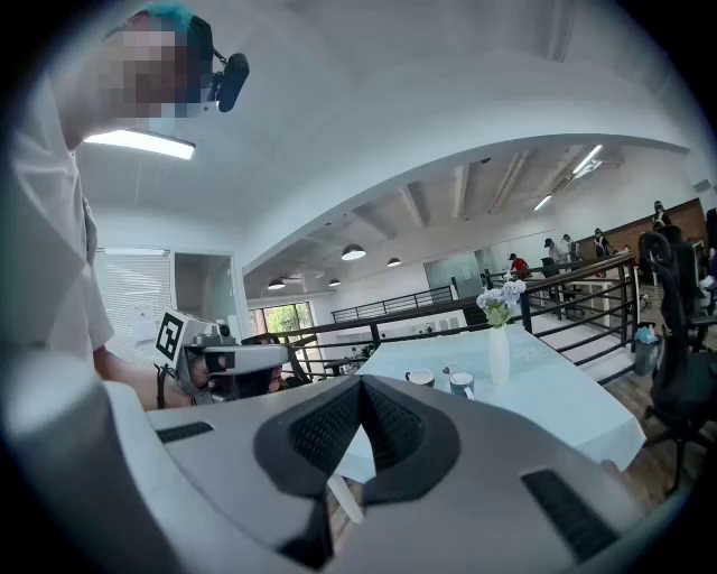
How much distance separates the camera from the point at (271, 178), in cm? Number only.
221.1
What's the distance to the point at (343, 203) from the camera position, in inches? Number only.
66.3
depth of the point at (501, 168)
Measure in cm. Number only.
287.1
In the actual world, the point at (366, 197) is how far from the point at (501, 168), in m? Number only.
4.049
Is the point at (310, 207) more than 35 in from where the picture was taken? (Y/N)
Y.
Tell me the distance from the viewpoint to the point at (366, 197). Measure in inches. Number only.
65.5
